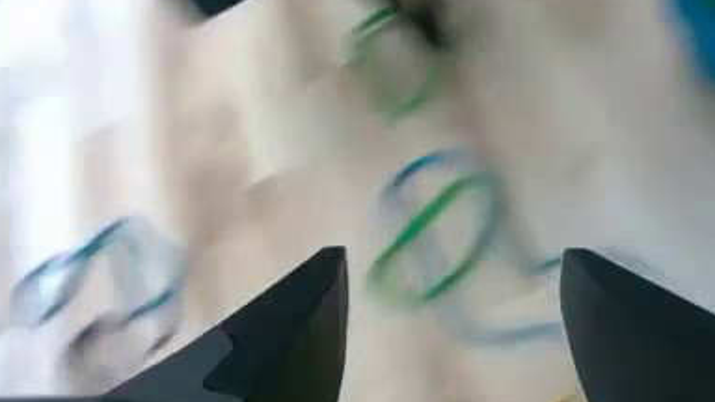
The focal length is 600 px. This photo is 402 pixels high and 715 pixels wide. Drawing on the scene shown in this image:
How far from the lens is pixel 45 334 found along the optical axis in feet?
1.251

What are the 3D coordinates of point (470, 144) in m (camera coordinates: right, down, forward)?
(0.055, -0.028, 0.288)

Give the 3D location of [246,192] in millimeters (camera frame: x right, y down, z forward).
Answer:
(-61, -5, 342)

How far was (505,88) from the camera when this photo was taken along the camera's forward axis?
28.8 cm

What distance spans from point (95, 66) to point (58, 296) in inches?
6.46

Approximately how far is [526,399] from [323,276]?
7.18 inches

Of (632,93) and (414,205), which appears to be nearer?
(632,93)

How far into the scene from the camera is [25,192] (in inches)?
16.98

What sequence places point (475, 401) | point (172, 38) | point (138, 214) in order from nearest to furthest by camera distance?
point (475, 401) → point (138, 214) → point (172, 38)

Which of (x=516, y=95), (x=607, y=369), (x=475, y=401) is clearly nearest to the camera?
(x=607, y=369)

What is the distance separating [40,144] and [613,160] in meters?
0.384

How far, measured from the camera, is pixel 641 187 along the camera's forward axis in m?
0.246

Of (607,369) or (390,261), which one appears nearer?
(607,369)

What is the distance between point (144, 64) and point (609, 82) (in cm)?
30.2

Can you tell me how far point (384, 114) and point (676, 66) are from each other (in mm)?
142

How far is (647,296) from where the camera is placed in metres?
0.081

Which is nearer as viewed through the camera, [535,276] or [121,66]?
[535,276]

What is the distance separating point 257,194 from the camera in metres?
0.338

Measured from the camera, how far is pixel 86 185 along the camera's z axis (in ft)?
1.327

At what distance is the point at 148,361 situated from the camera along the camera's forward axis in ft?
1.111

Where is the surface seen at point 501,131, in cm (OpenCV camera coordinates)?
(6.9, -3.3, 28.2)

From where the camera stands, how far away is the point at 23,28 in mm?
496

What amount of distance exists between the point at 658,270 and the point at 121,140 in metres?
0.327
